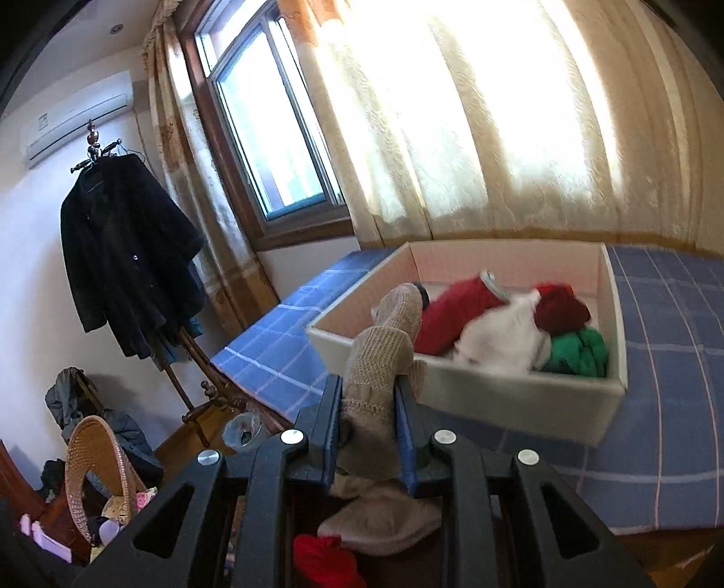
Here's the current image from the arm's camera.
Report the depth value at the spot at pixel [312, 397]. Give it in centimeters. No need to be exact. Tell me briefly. Depth: 38 cm.
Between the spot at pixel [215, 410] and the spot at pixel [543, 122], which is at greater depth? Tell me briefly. The spot at pixel [215, 410] is further away.
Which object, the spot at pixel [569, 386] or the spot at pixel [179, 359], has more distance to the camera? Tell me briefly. It's the spot at pixel [179, 359].
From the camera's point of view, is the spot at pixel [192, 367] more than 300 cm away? No.
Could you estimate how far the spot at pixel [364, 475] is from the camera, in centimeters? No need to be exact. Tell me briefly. I'd say 10 cm.
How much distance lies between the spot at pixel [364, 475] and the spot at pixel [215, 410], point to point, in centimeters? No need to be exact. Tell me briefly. They're about 164 cm apart.
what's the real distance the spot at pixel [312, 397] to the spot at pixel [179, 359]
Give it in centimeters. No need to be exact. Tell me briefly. Straight line: 128 cm.
